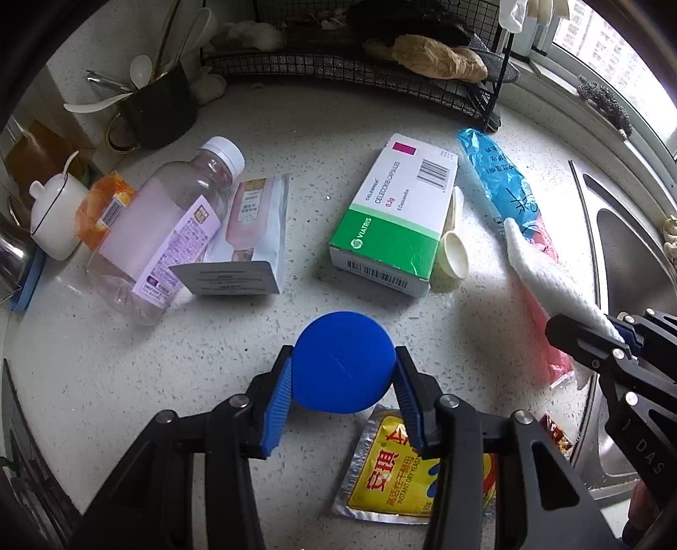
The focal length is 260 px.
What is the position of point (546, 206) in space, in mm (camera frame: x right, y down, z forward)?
(205, -77, 190)

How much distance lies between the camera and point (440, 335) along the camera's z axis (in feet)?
0.480

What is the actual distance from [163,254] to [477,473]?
0.172 meters

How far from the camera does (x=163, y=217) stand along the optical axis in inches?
5.02

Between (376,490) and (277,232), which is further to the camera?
(277,232)

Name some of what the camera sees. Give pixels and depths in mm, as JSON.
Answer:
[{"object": "round blue lid", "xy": [345, 366], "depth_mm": 105}]

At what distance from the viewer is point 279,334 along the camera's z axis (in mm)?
148

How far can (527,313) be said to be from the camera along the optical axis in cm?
15.0

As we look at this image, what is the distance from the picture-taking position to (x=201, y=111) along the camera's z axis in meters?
0.253

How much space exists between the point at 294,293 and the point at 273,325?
0.077 ft

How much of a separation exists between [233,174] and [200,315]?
10.3 centimetres

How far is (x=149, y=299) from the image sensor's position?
0.125 meters

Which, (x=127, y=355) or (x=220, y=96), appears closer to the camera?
(x=127, y=355)

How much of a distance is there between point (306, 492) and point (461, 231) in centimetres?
19.6

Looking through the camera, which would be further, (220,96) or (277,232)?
(220,96)

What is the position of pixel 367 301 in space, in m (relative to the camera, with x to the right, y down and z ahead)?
(0.016, 0.011, 0.155)

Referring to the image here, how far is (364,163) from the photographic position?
200 millimetres

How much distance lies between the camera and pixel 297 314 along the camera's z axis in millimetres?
152
